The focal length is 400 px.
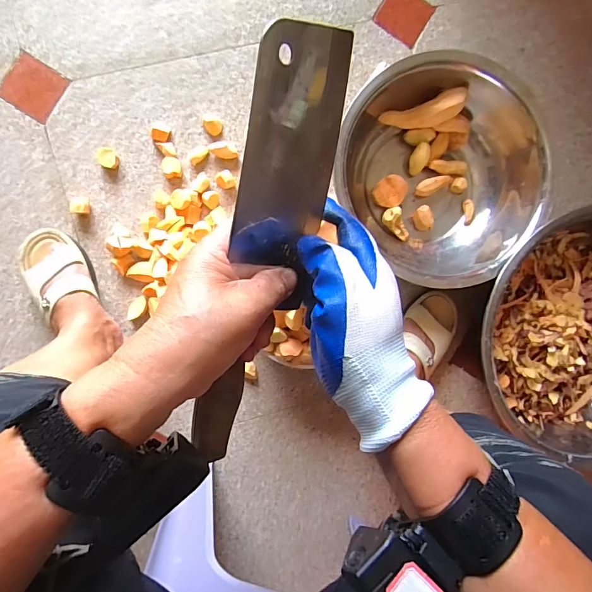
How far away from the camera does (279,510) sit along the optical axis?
0.70 m

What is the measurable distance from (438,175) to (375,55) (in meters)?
0.23

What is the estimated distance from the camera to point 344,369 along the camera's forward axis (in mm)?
228

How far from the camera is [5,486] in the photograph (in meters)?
0.17

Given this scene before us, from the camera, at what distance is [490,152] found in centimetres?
65.6

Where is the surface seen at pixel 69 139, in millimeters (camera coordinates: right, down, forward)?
(-365, -253, 636)

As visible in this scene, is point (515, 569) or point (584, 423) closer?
point (515, 569)

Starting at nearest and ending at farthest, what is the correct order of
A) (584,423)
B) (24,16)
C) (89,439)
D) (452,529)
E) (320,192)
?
1. (89,439)
2. (452,529)
3. (320,192)
4. (24,16)
5. (584,423)

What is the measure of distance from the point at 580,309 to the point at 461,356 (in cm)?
21.5

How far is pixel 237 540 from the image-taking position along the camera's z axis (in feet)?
2.28

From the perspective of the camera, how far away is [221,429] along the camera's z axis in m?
0.28

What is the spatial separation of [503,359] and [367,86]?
0.49m

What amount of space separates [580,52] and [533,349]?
0.56m

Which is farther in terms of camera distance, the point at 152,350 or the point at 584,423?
the point at 584,423

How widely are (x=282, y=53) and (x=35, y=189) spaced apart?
1.957 ft

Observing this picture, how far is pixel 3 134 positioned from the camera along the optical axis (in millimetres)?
626

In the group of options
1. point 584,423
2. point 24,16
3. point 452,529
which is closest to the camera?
point 452,529

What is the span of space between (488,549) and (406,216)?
1.905ft

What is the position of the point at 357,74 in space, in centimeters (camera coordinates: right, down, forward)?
(10.6, -38.1, 67.9)

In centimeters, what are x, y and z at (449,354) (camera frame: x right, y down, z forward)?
(27.6, 10.5, 71.3)

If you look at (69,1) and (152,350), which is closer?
(152,350)

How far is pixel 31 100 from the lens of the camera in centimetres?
62.7

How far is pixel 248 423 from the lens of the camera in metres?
0.68
